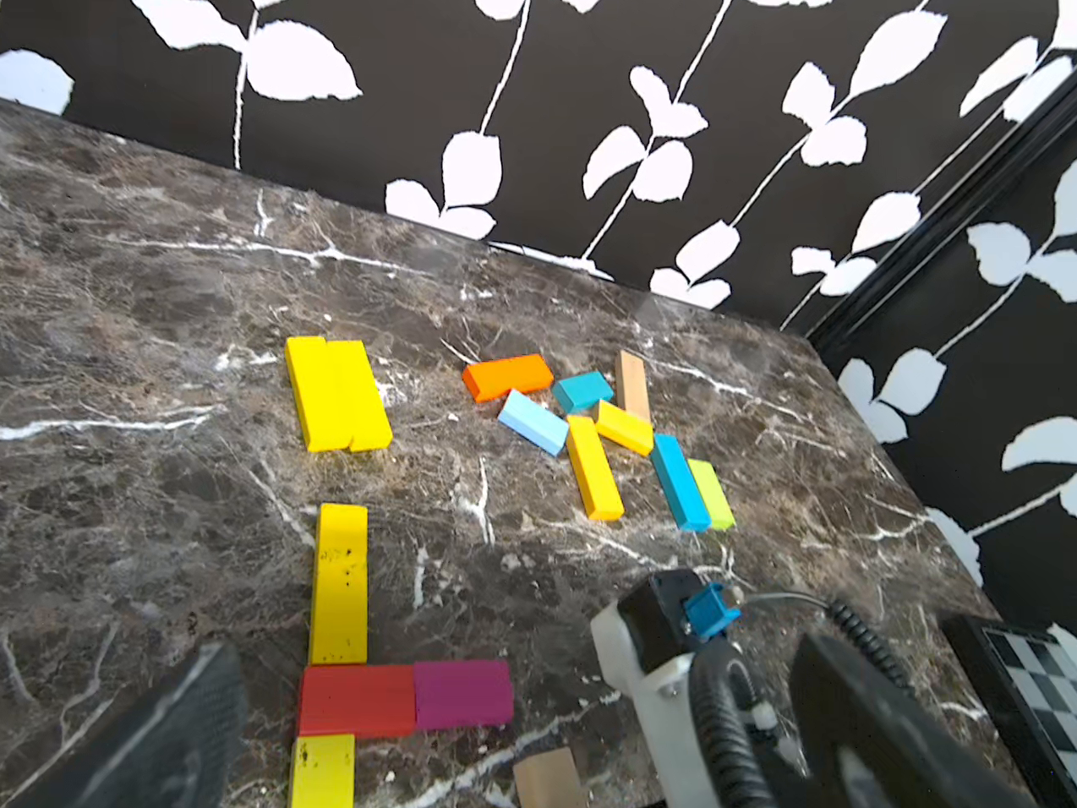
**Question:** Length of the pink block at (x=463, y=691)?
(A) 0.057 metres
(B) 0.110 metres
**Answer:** A

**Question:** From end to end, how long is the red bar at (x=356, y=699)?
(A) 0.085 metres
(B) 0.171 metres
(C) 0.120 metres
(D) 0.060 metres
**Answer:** D

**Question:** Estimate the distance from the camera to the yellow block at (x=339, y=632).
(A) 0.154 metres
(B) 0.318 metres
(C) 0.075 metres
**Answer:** B

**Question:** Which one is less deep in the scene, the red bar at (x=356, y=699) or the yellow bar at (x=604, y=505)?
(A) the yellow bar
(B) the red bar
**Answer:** B

